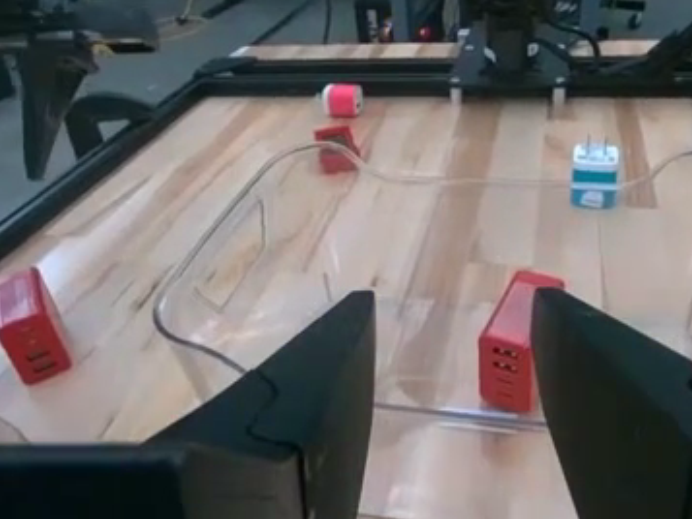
Fingertips to the white-and-blue cube: how far?
A: 394 millimeters
B: 604 millimeters
A
Fingertips to the red block at (504, 347): how far?
A: 208 millimeters
B: 308 millimeters
C: 456 millimeters
A
